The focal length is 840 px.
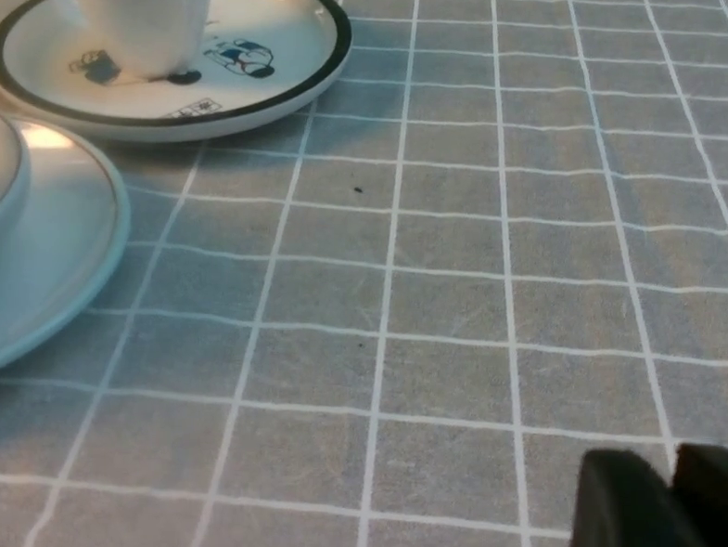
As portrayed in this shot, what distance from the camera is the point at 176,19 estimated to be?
0.42m

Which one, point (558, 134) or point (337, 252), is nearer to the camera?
point (337, 252)

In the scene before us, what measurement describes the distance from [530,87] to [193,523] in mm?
295

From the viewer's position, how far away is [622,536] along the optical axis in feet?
0.29

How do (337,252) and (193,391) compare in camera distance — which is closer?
(193,391)

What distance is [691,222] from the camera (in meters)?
0.36

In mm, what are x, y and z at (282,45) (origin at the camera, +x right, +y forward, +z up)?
(-45, 461, 124)

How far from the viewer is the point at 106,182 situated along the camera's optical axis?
0.34m

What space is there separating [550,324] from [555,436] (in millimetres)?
52

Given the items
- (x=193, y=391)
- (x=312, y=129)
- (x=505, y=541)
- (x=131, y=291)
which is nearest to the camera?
(x=505, y=541)

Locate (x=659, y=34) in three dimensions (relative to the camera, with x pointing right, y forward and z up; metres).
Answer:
(0.170, 0.492, 0.137)

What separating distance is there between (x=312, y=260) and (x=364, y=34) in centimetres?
20.2

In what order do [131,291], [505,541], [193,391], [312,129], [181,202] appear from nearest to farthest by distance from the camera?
1. [505,541]
2. [193,391]
3. [131,291]
4. [181,202]
5. [312,129]

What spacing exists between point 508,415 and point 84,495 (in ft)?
0.45

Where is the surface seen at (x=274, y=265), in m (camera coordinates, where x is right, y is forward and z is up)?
(-0.035, 0.334, 0.003)

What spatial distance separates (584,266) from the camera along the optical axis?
0.34m

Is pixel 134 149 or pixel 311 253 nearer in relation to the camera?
pixel 311 253

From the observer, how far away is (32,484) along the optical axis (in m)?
0.26

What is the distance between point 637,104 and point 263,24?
0.21 metres

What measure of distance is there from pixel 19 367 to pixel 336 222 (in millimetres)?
137

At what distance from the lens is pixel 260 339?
303 millimetres

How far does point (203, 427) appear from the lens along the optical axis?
0.27m

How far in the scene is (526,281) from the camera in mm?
331
